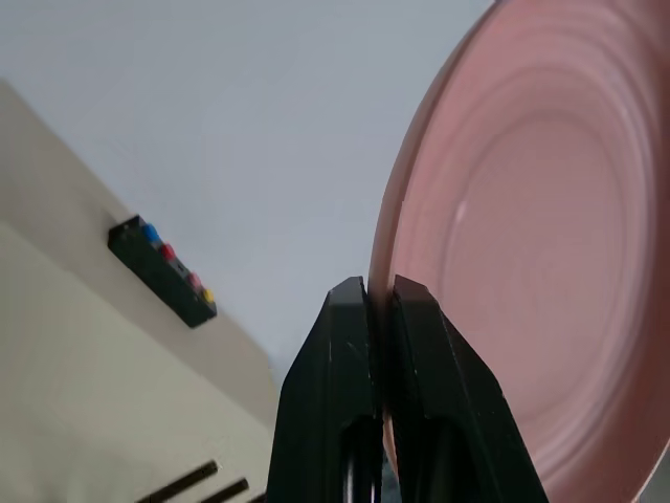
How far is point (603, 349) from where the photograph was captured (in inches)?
7.08

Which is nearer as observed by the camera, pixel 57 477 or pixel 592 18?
pixel 592 18

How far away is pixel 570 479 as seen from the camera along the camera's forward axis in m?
0.16

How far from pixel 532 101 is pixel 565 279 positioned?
68 millimetres

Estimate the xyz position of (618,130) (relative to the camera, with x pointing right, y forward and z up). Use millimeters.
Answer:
(112, 163, 49)

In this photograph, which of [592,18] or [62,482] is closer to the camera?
[592,18]

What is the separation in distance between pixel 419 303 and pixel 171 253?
1.648ft

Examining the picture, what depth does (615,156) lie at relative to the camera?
0.544 ft

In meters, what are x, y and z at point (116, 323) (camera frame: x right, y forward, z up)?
(-0.209, 0.394, -0.067)

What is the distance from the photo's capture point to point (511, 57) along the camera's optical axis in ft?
0.40

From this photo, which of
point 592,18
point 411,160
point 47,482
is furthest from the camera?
point 47,482

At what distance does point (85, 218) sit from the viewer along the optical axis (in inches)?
17.54

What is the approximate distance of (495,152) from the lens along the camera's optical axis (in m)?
0.13

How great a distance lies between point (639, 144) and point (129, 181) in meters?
0.58

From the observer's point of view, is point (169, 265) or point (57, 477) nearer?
point (57, 477)

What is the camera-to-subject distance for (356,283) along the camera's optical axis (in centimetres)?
8.8

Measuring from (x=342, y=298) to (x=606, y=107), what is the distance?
0.465ft

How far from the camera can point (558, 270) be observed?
0.15 meters

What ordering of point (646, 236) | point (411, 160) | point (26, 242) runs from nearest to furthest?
1. point (411, 160)
2. point (646, 236)
3. point (26, 242)

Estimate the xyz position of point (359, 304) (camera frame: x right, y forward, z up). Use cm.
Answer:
(0.5, 7.9, -1.0)

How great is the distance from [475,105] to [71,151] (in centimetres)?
52.6

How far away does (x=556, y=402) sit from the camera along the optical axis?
16.2 cm

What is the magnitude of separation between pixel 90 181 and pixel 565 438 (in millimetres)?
540
